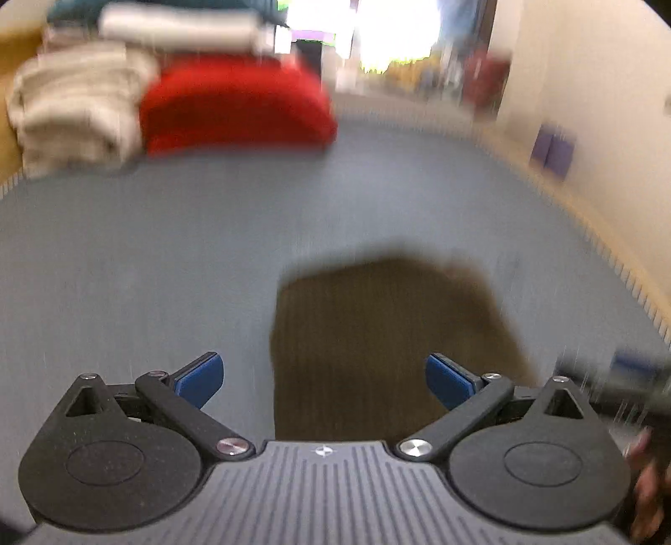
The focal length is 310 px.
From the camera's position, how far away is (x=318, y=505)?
4.5cm

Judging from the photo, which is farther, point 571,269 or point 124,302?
point 571,269

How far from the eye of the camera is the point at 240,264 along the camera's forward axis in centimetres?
47.9

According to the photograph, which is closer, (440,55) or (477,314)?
(477,314)

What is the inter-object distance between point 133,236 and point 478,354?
0.598 metres

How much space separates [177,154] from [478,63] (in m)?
1.542

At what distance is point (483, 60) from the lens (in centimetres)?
117.5

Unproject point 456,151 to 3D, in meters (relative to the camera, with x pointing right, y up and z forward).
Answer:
(0.490, 0.476, 1.016)

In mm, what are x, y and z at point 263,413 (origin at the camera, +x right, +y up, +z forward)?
(-67, -146, 311)

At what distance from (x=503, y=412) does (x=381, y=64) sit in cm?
176.3

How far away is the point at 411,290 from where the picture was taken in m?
0.375

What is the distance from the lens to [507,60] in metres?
1.073

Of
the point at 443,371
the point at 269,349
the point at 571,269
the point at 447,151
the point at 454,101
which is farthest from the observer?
the point at 454,101

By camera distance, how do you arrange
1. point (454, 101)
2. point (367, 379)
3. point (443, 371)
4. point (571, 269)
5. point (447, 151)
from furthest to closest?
point (454, 101) → point (447, 151) → point (571, 269) → point (367, 379) → point (443, 371)

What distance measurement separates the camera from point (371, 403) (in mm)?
290

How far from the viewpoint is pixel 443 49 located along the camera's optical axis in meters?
1.321

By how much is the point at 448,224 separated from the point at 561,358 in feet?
1.211

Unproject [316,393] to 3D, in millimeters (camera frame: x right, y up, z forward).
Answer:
(-9, -114, 295)

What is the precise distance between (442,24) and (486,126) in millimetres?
770

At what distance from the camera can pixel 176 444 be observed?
57mm

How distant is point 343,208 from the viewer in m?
0.629

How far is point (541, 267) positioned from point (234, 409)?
649mm

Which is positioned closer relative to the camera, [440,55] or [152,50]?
[152,50]
